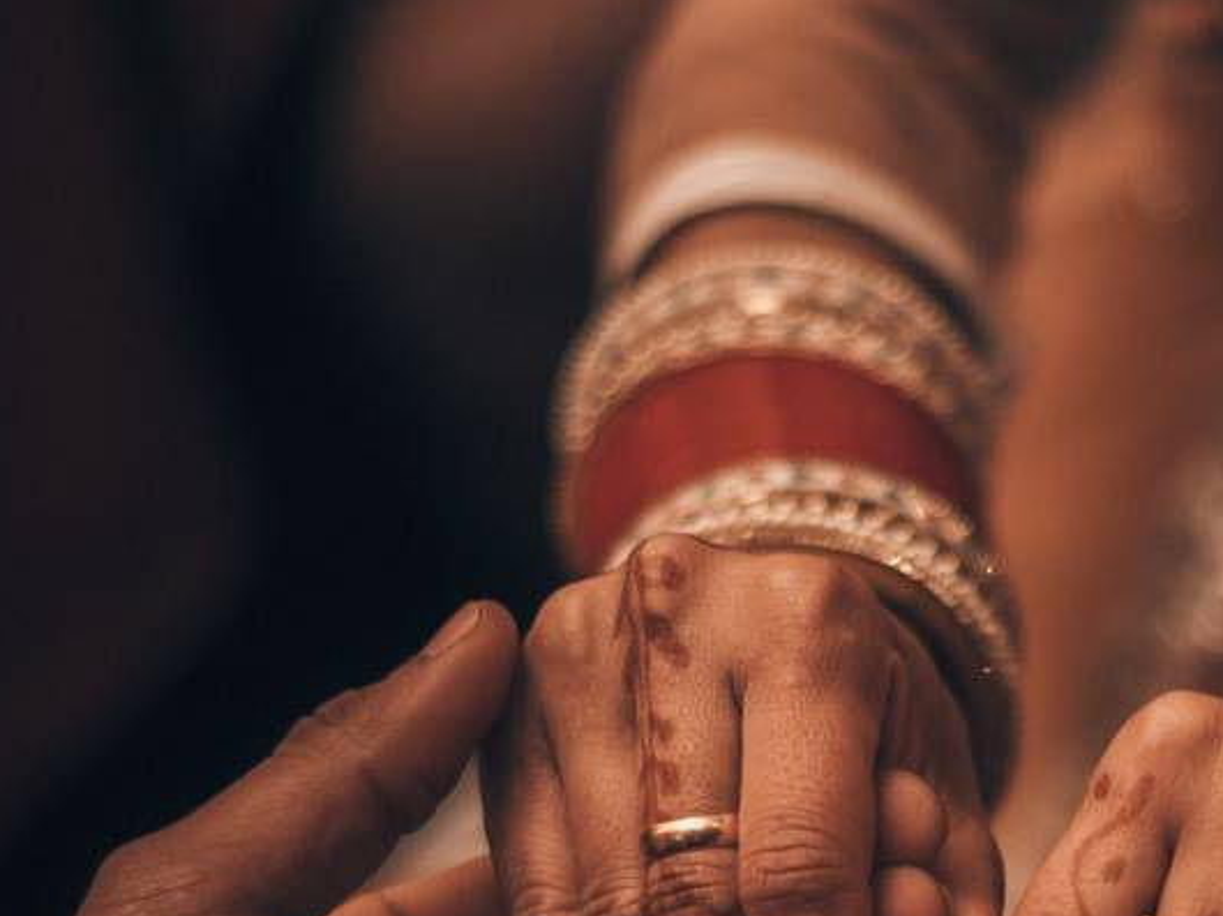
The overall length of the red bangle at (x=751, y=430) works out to 2.4 inches.
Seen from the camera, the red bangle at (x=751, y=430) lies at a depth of 17.4 inches.
